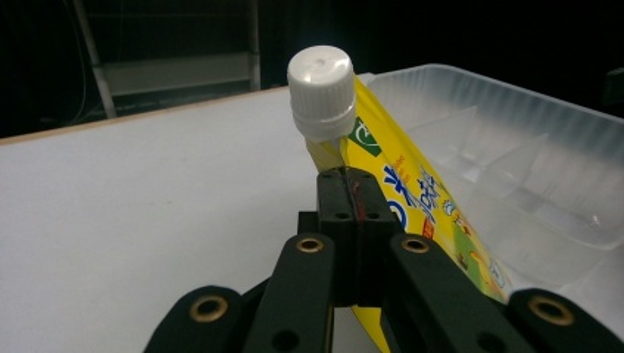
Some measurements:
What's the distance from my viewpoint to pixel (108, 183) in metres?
0.295 m
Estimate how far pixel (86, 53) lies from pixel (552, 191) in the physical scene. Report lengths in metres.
1.695 m
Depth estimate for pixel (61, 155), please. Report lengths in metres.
0.326 m
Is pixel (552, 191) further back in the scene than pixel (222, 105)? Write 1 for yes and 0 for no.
0
